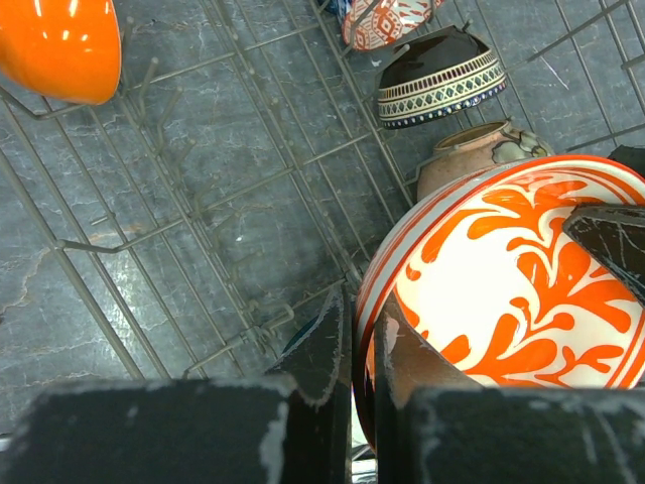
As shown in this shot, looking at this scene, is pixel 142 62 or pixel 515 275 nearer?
pixel 515 275

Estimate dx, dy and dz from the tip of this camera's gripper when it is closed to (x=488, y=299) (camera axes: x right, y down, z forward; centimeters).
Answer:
(5.3, 0.5, 2.3)

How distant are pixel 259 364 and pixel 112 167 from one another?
0.701ft

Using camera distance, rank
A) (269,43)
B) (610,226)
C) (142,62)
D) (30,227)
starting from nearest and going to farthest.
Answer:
(610,226) → (30,227) → (142,62) → (269,43)

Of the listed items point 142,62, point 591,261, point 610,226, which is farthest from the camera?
point 142,62

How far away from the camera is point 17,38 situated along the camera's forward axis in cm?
27.0

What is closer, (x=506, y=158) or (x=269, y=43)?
(x=506, y=158)

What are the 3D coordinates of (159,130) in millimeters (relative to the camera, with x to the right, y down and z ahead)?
(-140, -97, 397)

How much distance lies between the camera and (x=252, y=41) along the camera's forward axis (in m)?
0.42

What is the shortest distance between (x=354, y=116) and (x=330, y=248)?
5.38 inches

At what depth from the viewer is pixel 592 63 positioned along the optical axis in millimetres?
521

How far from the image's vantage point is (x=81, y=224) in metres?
0.38

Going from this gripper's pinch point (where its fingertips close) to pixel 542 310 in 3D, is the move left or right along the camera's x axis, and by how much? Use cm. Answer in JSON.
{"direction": "right", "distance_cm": 7.5}

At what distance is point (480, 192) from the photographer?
0.11m

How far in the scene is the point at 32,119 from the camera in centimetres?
37.6

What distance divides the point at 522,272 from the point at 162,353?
324 mm

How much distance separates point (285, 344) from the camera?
16.37 inches

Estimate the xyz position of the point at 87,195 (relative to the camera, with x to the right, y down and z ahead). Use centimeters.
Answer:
(-19.3, -3.9, 38.3)

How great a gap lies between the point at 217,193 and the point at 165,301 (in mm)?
105

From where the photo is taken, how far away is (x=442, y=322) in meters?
0.17

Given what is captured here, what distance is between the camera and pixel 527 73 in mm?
495

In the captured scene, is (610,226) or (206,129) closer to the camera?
(610,226)

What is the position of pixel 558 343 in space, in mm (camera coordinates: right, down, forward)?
(96, 41, 167)

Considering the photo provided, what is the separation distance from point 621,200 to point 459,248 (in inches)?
2.22

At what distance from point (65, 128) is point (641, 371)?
42.7cm

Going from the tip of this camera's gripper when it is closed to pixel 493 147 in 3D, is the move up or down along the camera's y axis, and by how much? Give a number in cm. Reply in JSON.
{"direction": "up", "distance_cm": 9.2}

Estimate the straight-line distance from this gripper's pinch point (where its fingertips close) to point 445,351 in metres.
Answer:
0.05
